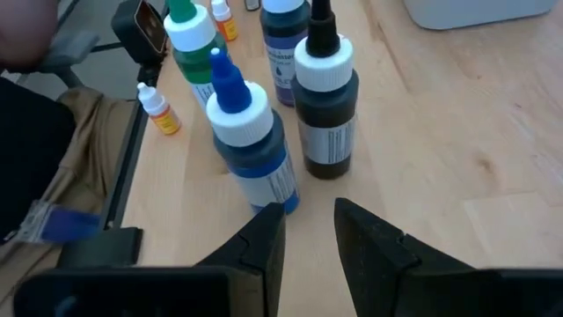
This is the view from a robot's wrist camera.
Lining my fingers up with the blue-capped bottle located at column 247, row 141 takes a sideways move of 1 inch left.
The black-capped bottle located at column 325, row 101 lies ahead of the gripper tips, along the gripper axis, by 2 inches.
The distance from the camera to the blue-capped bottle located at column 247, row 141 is 5 inches.
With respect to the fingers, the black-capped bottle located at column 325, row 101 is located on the right.
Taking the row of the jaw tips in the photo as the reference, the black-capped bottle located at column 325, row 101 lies above it.
